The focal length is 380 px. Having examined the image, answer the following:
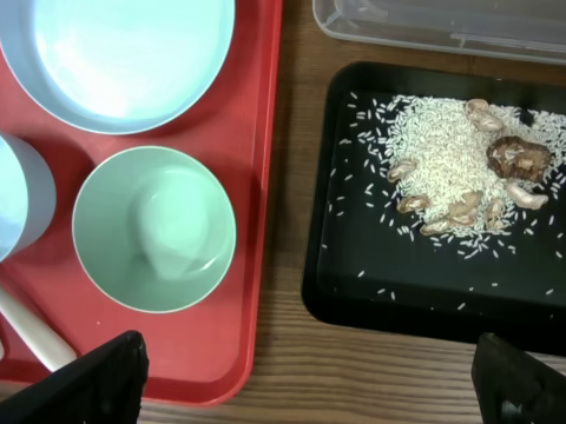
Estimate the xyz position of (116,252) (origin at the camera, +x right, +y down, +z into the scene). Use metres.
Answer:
(-0.131, 0.032, 0.310)

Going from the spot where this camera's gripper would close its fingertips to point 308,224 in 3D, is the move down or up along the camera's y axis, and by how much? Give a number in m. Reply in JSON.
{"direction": "up", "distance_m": 0.025}

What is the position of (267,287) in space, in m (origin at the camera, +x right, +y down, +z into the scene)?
(-0.013, 0.063, 0.319)

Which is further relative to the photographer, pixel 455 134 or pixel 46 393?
pixel 455 134

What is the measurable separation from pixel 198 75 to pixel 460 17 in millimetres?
204

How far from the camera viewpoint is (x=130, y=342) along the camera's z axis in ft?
0.293

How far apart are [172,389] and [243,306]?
0.317ft

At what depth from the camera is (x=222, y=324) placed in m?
0.326

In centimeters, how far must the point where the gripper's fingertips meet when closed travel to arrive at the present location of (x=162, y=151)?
21.7

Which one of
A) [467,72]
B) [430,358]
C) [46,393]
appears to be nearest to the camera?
[46,393]

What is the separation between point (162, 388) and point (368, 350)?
17.9 cm

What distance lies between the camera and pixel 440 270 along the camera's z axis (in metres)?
0.297

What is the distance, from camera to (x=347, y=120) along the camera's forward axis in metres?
0.295

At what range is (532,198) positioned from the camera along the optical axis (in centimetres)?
27.8

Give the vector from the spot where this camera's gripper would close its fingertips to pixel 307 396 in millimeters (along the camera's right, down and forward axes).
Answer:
(15, 123, 230)

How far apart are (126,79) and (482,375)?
0.318 meters

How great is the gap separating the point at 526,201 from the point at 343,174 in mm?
141

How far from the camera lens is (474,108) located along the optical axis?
0.278 m

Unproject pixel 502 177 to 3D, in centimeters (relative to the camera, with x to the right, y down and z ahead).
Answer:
(15.9, -2.5, 26.5)

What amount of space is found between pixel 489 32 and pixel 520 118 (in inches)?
2.69

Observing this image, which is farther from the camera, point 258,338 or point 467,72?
point 258,338

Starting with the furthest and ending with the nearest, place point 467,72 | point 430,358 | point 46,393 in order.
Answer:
point 430,358 > point 467,72 > point 46,393

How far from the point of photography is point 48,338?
0.335 metres

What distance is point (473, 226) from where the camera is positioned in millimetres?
289

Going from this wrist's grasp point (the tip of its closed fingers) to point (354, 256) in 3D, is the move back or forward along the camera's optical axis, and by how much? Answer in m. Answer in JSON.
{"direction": "forward", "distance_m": 0.210}

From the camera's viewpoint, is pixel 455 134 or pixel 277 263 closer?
pixel 455 134

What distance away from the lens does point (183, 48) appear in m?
0.304
